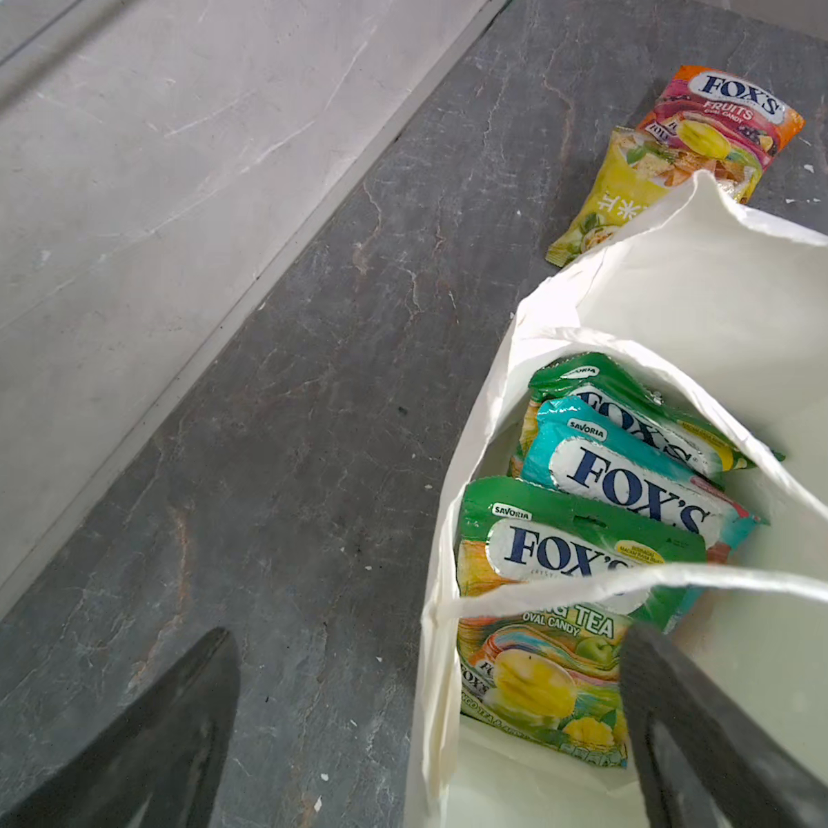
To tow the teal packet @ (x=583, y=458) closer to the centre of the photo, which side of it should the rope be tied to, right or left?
left
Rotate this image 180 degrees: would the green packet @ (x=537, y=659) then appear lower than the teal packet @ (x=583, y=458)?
no
